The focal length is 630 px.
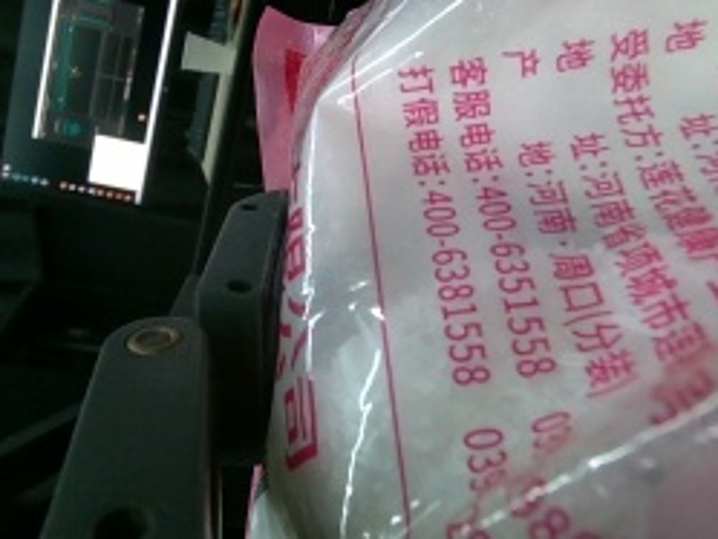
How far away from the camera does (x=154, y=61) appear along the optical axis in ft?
5.290

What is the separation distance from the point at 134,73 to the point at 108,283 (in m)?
0.660

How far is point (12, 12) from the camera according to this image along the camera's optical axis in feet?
5.753

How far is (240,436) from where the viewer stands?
3.14 inches

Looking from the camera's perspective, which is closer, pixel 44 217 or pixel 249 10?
pixel 249 10

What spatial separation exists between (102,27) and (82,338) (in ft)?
2.846

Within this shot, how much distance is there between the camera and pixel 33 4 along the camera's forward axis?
1530 millimetres

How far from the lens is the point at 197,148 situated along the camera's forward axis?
1531 millimetres

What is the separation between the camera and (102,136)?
163.3 cm

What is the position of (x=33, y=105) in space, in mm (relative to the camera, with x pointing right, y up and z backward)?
(-848, 428, -1586)

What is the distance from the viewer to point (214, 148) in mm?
1276

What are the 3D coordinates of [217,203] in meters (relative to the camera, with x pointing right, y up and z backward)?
(-0.281, 0.132, -1.233)

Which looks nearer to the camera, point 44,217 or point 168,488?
point 168,488

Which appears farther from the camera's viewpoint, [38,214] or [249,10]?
[38,214]

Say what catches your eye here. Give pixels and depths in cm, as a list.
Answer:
- lit monitor (90, 87): 159.5 cm

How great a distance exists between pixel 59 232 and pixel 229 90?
94.0cm

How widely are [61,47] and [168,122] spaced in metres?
0.321

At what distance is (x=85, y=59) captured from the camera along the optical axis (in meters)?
1.577
